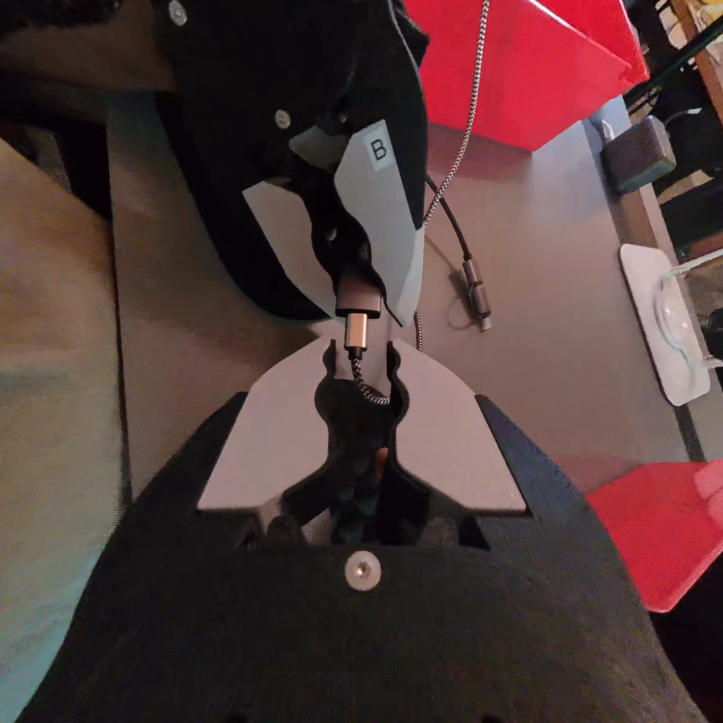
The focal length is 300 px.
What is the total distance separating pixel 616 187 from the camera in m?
0.45

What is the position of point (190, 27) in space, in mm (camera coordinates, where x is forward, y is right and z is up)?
(101, -57, 110)

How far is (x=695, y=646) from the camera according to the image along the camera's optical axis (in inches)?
8.37

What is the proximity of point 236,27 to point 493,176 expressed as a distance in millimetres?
295

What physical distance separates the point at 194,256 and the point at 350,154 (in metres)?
0.10

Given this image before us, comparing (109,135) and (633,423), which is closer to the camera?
(109,135)

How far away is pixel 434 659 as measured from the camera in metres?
0.04

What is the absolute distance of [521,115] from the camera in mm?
298

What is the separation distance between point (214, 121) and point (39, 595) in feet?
0.65

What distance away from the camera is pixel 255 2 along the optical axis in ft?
0.31

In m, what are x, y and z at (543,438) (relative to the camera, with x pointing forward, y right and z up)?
(0.268, 0.160, -0.069)

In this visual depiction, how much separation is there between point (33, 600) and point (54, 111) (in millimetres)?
284

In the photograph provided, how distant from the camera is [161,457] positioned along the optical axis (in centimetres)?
14.3

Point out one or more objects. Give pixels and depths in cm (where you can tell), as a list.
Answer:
- grey table (529, 273): 31.1 cm
- red box (529, 69): 24.6 cm
- plug (355, 332): 14.0 cm
- pale flat stand (651, 312): 41.3 cm
- braided black-and-white cable (366, 393)

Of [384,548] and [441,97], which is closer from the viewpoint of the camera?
[384,548]

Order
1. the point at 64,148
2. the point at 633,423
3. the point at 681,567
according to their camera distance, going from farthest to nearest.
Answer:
the point at 633,423 → the point at 64,148 → the point at 681,567

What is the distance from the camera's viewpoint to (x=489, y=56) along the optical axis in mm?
232

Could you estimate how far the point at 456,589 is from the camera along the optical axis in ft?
0.16
